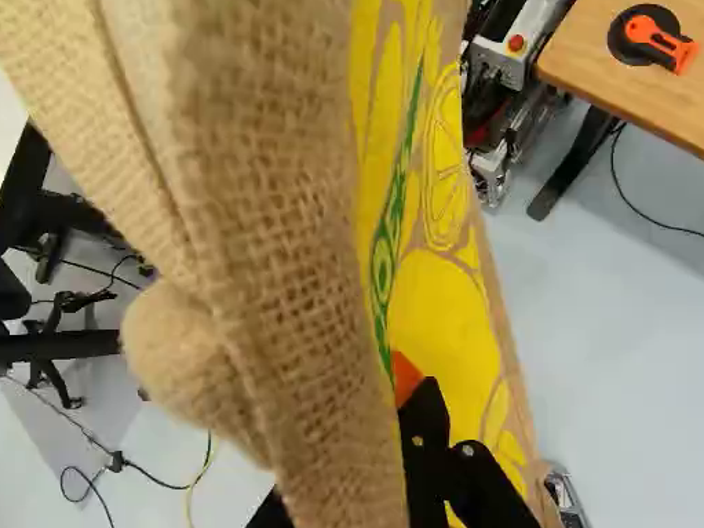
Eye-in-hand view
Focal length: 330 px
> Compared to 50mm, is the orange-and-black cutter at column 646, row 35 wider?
yes
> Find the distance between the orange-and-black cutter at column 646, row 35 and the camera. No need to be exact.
443mm, roughly.
